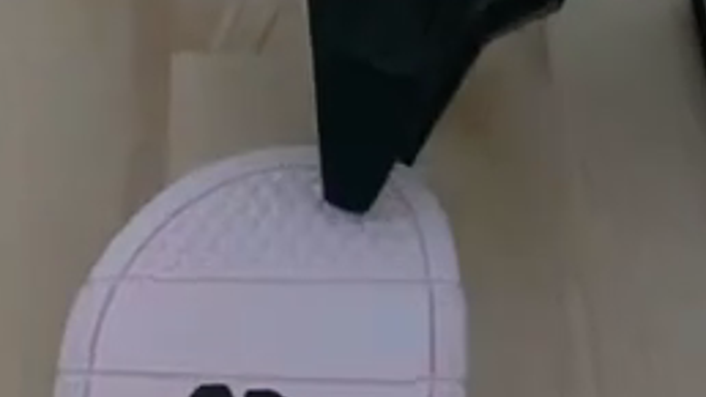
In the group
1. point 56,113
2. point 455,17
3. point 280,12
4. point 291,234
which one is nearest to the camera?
point 455,17

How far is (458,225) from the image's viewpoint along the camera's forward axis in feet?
1.057

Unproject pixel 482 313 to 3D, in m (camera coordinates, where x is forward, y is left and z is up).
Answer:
(0.309, -0.042, -0.039)

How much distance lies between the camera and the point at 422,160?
13.03 inches

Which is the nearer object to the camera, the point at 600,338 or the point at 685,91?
the point at 600,338

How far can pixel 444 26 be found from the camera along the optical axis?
21.8cm

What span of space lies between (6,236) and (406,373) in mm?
146

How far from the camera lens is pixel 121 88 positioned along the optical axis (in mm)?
321

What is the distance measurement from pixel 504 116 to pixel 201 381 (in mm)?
171

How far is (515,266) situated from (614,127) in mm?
70

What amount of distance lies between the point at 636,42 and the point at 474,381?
0.501 feet

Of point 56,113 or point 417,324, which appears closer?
point 417,324

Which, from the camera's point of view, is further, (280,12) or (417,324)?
(280,12)

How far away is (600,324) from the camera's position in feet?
1.035

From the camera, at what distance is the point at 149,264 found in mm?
236

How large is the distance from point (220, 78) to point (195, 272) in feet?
0.375

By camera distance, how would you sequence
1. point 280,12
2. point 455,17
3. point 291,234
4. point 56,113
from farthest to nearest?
point 280,12, point 56,113, point 291,234, point 455,17

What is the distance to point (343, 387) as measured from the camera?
0.748ft

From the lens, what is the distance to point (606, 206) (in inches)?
13.25

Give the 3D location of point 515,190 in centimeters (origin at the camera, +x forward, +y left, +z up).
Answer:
(33.3, -5.5, 0.2)

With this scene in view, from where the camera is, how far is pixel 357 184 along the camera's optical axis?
232mm

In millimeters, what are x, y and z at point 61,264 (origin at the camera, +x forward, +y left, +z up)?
(287, 98, -22)

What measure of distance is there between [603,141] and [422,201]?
0.116 metres
